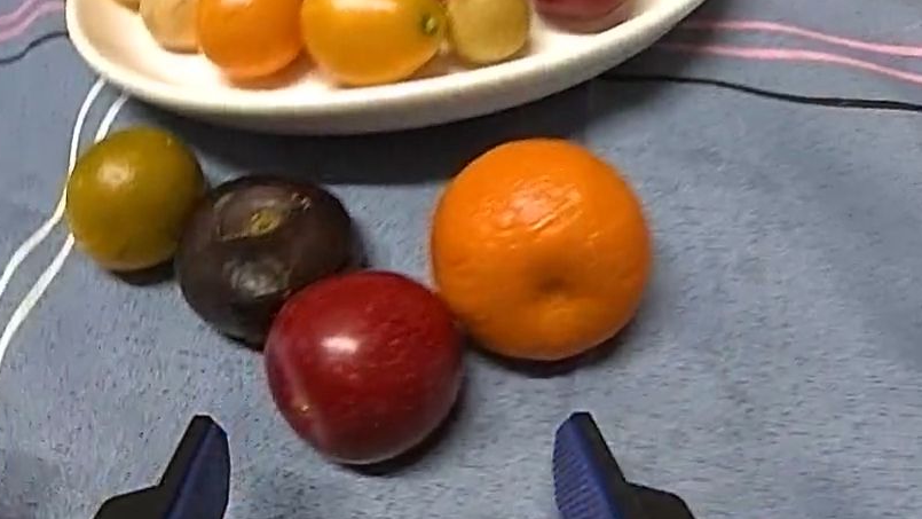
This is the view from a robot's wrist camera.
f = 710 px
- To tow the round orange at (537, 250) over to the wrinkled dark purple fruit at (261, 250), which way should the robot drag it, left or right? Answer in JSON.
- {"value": "left"}
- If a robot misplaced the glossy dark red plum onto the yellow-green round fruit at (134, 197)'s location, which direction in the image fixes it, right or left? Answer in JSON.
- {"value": "right"}
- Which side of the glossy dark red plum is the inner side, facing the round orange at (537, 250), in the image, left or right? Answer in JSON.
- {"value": "right"}
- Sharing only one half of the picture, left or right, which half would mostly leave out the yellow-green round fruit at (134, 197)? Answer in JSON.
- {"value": "right"}
